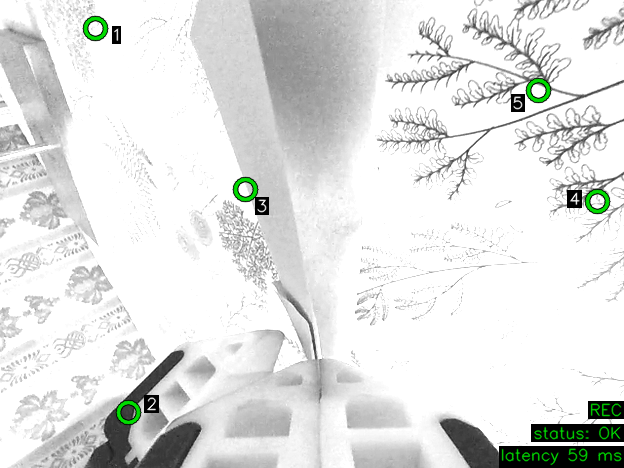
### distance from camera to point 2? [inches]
5.6 inches

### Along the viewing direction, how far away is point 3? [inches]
7.8 inches

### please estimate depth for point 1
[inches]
9.6 inches

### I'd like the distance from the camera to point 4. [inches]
3.6 inches

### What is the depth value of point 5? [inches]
3.5 inches

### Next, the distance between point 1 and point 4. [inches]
11.4 inches

